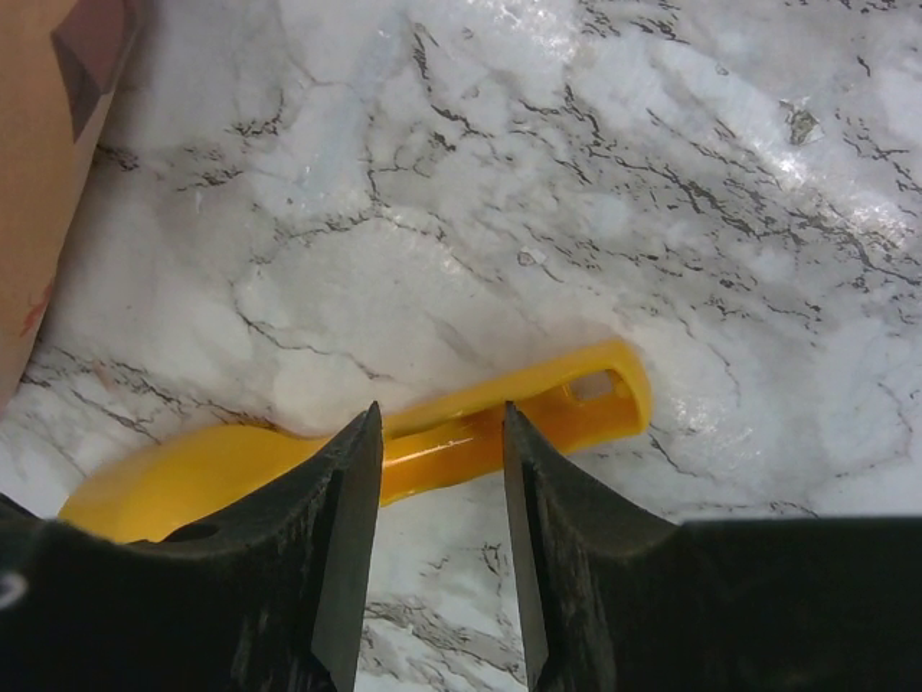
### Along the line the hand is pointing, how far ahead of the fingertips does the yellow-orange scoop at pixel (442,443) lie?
Roughly 9 mm

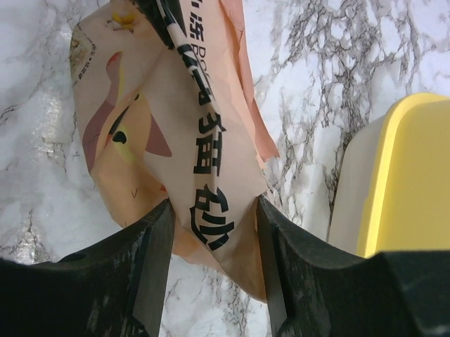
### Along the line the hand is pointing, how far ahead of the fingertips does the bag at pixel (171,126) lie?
Roughly 23 mm

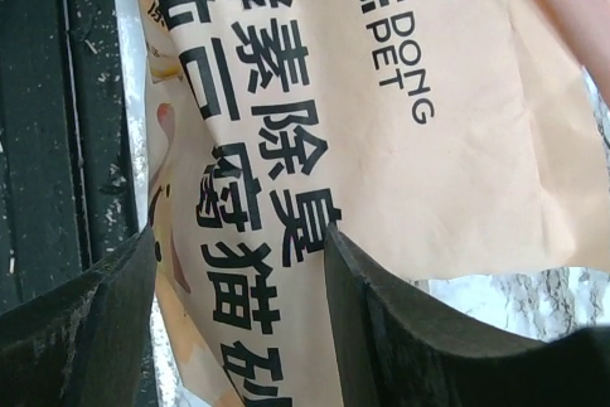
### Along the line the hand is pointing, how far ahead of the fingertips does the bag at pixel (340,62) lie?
Roughly 42 mm

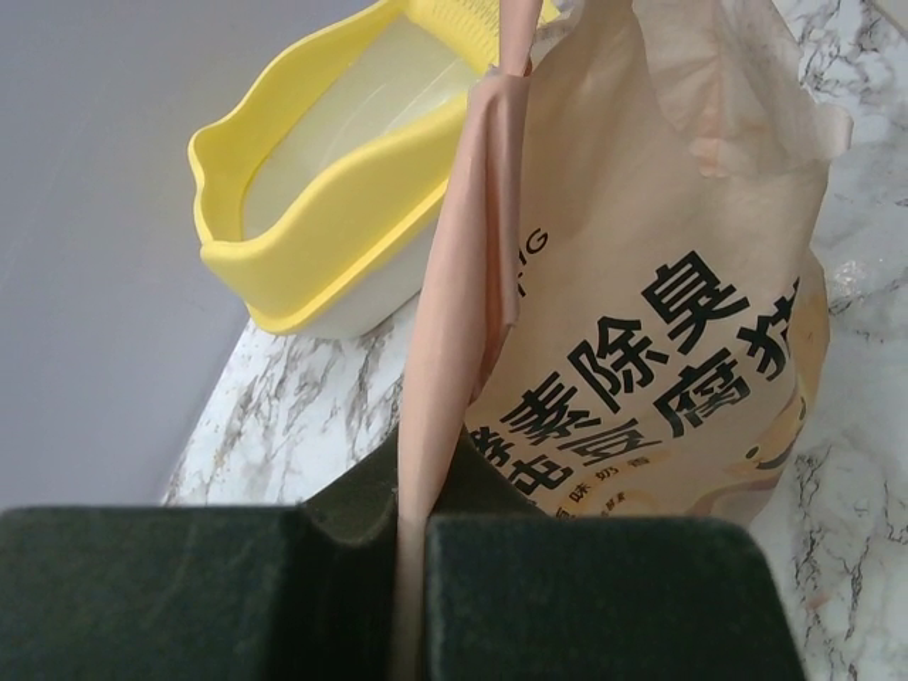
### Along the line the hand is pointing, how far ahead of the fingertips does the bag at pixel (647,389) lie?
Roughly 19 mm

